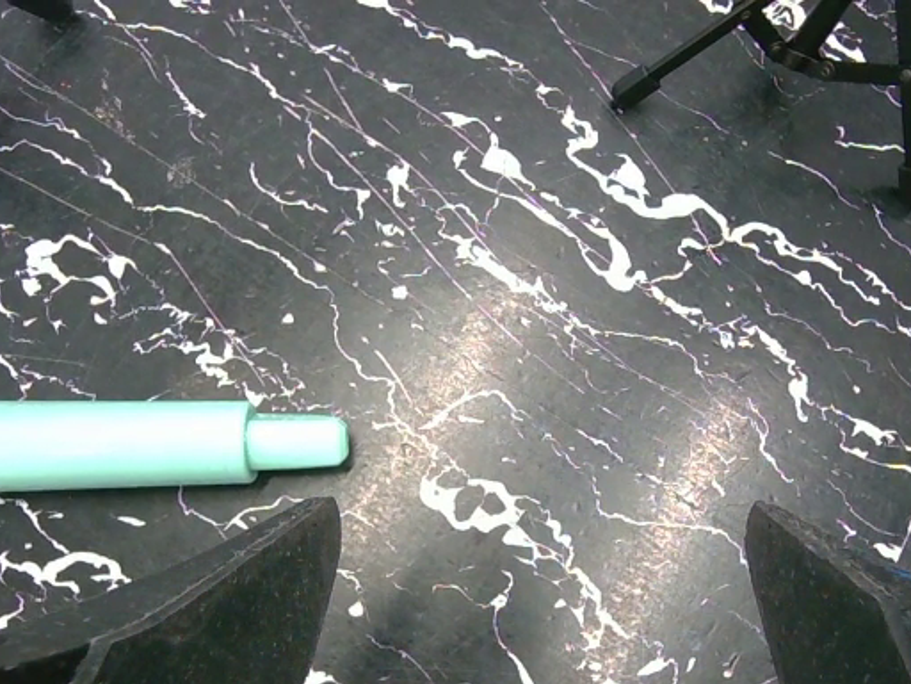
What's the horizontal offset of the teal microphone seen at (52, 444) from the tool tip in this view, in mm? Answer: 177 mm left.
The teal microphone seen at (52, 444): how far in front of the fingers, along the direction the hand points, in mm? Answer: 73 mm.
